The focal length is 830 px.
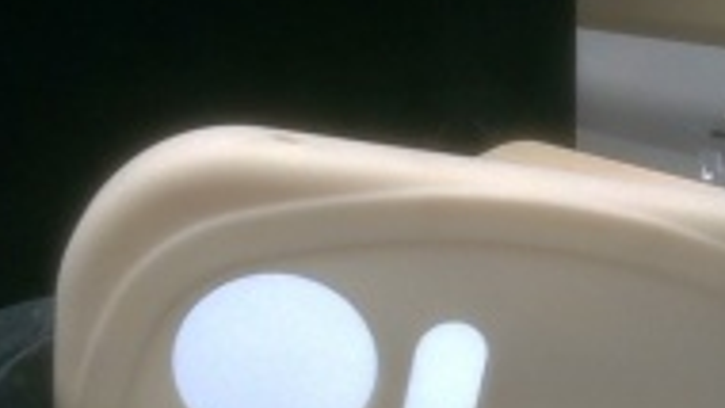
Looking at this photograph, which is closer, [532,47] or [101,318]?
[101,318]

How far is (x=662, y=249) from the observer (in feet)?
0.217

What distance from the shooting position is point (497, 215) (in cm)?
6.6

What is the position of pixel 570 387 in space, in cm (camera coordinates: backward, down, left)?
(-7.5, 1.7, -1.9)

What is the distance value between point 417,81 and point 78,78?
65.6 centimetres

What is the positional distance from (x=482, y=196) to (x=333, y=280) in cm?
1.4

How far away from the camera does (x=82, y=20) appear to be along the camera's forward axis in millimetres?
1098

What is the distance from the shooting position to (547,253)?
6.6 cm

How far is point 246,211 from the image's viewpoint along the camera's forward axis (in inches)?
2.73

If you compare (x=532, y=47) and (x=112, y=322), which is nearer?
(x=112, y=322)

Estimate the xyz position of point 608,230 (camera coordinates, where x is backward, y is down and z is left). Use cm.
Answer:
(-6.6, 0.2, -2.0)

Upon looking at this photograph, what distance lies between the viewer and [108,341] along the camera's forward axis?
83mm

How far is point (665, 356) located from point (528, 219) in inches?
0.72

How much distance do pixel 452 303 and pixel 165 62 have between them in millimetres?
1180

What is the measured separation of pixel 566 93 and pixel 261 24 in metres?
0.530

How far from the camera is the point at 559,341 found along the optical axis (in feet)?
0.224

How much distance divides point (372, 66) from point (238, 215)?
1425mm

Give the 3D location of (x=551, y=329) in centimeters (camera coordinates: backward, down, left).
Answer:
(-6.8, 1.1, -1.6)

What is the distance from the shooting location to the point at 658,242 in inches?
2.60

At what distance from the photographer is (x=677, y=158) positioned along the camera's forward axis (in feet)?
6.629
